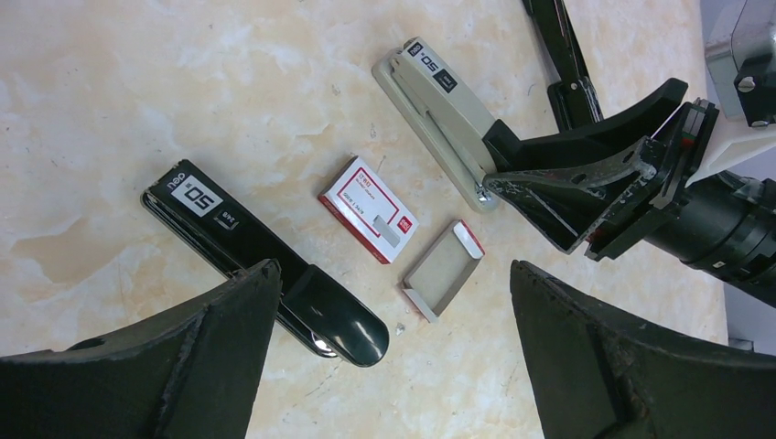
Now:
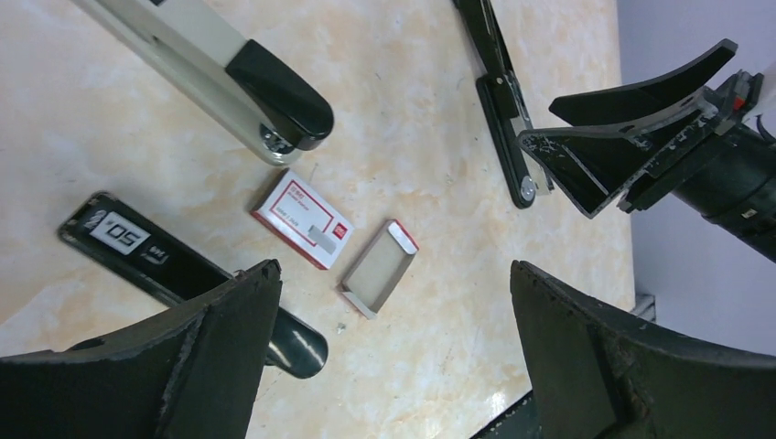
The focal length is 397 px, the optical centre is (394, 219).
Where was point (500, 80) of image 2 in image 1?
[574, 86]
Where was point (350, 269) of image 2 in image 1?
[412, 267]
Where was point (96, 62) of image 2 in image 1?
[190, 45]
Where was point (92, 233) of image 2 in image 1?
[173, 193]
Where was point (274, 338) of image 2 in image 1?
[334, 318]
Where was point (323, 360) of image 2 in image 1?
[382, 352]
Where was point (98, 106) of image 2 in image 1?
[188, 84]
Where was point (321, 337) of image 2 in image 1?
[383, 325]
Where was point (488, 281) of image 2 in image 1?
hidden
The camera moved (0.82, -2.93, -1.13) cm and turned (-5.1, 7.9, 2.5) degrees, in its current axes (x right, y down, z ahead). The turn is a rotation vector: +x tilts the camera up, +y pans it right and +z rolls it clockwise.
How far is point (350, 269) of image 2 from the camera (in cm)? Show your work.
In image 1: (412, 267)
Lens distortion: small
Without the rotation = (412, 267) rotated by (5.1, -7.9, -2.5) degrees = (358, 232)
Shift in y = 232 − 269 = -37 px
Pixels from centre = 232 − 219 = 13 px
Depth = (focal length × move down − pixels from centre × move ahead) ÷ shift = (397 × (-2.93) − 13 × (-1.13)) ÷ (-37) = (-1163.21 − (-14.69)) ÷ (-37) = -1148.52 ÷ (-37) = 31.0 cm
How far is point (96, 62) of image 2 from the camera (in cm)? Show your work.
In image 1: (190, 45)
Lens distortion: small
Without the rotation = (190, 45) rotated by (5.1, -7.9, -2.5) degrees = (93, -6)
Shift in y = -6 − 62 = -68 px
Pixels from centre = -6 − 219 = -225 px
Depth = (focal length × move down − pixels from centre × move ahead) ÷ shift = (397 × (-2.93) − (-225) × (-1.13)) ÷ (-68) = (-1163.21 − 254.25) ÷ (-68) = -1417.46 ÷ (-68) = 20.8 cm
